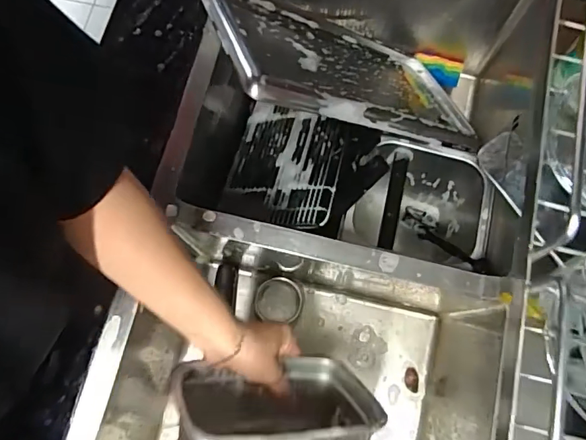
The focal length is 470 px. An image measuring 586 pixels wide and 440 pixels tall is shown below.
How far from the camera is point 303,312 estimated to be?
681mm

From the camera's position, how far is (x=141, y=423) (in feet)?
2.136

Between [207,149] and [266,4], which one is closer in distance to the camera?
[266,4]

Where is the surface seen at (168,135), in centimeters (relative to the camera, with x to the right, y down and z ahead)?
(-12.9, -8.8, 49.9)

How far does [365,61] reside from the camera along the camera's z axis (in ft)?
2.105

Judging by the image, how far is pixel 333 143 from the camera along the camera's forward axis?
0.604 m

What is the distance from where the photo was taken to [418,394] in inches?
25.60

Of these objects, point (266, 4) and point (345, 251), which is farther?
point (266, 4)

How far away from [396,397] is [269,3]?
550 mm

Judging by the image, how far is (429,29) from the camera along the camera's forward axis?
28.33 inches

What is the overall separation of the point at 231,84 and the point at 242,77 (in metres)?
0.298

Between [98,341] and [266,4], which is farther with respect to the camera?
[266,4]

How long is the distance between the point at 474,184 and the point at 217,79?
1.297ft

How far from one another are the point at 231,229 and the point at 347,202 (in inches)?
5.66

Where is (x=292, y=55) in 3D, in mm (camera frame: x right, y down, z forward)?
(1, -185, 525)

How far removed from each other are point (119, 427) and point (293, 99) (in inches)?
19.55

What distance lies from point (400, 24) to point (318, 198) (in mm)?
316

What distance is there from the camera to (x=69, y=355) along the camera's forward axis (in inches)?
17.83

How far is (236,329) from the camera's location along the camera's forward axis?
1.476 ft

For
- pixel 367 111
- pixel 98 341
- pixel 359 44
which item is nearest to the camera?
pixel 98 341

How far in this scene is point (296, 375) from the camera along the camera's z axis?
0.508 meters

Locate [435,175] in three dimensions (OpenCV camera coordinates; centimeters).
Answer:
(20.0, -6.1, 63.8)

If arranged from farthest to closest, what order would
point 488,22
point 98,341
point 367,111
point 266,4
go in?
point 488,22
point 266,4
point 367,111
point 98,341
